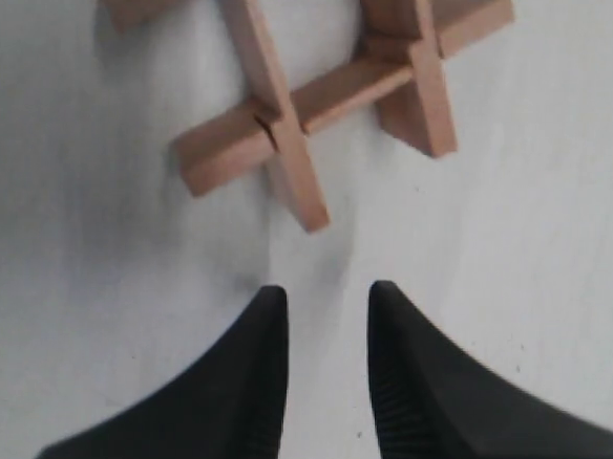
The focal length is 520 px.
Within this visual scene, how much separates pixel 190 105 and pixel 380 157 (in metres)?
0.050

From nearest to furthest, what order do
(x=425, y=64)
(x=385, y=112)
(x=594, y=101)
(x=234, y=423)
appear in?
(x=234, y=423)
(x=425, y=64)
(x=385, y=112)
(x=594, y=101)

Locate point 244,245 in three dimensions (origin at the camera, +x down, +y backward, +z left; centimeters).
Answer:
(0.4, -13.2, 1.6)

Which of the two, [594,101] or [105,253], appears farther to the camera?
[594,101]

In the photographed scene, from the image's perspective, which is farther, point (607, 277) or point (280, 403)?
point (607, 277)

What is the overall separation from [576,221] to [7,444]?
0.172 metres

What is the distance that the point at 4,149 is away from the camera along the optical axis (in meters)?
0.107

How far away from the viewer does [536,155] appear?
0.150 m

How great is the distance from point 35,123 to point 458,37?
89 mm

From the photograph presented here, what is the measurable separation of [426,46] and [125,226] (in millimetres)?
78

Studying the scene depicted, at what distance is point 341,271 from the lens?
0.474 feet

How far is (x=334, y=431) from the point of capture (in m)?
0.170

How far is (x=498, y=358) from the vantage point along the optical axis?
180 mm

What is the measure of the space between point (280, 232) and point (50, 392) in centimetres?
6.8

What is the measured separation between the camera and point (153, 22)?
10.6cm

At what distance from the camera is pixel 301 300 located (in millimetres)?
144

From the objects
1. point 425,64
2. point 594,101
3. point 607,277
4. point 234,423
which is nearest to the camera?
point 234,423

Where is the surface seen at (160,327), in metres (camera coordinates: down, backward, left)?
(0.025, -0.134, 0.037)

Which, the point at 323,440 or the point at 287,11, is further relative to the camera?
the point at 323,440

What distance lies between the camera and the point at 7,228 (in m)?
0.113

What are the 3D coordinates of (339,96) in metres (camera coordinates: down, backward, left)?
(-0.028, -0.107, -0.007)

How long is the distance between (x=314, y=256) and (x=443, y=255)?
41 millimetres

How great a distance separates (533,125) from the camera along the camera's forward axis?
14.5 cm
